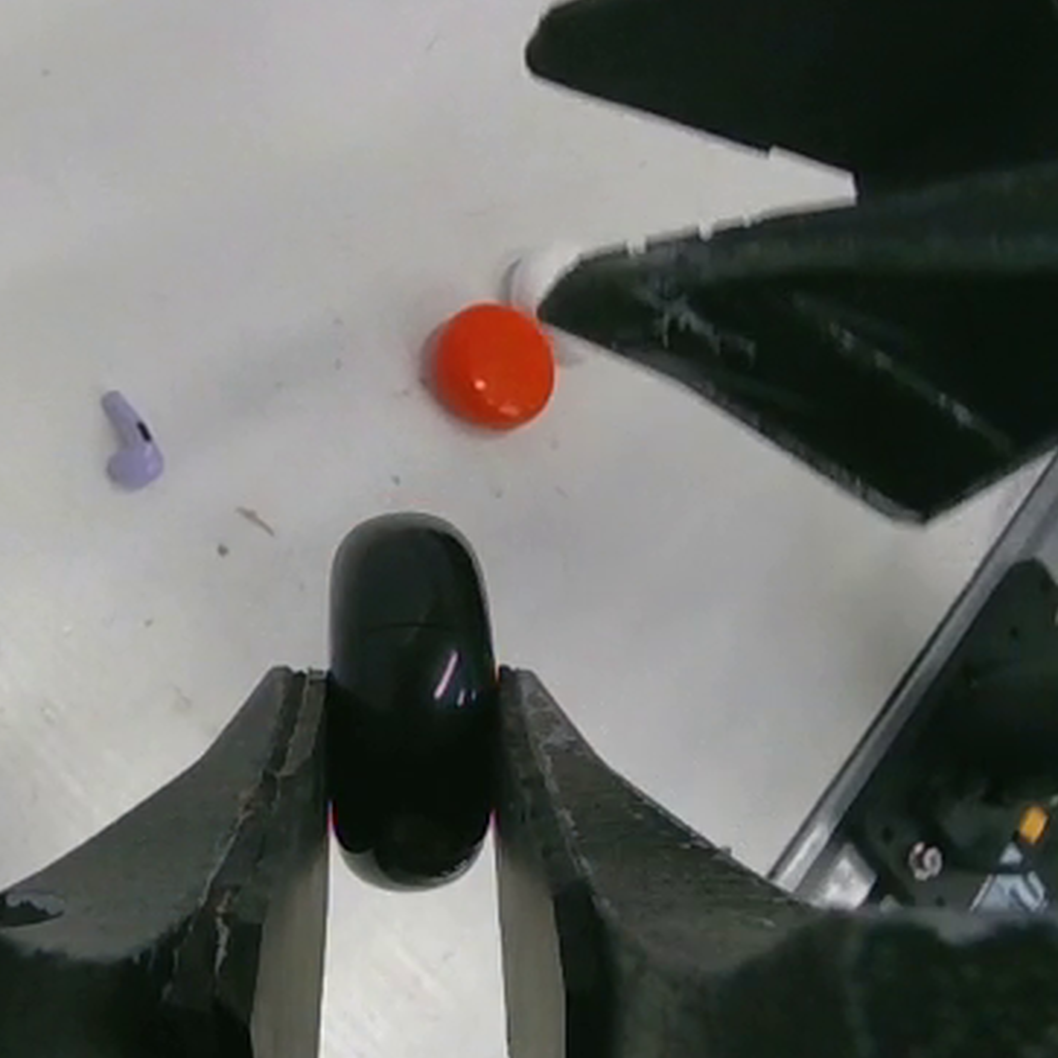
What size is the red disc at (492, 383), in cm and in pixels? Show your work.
Real span: about 4.7 cm
Edges: (492, 304), (492, 426)
Apparent span = 426 - 304 = 122 px
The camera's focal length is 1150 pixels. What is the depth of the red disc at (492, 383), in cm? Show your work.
Depth = focal length * real span / apparent span = 1150 * 4.7 / 122 = 44.3 cm
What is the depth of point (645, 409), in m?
0.482
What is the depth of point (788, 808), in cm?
46.5
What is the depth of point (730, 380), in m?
0.185
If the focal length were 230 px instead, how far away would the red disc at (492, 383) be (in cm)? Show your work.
Depth = focal length * real span / apparent span = 230 * 4.7 / 122 = 8.9 cm
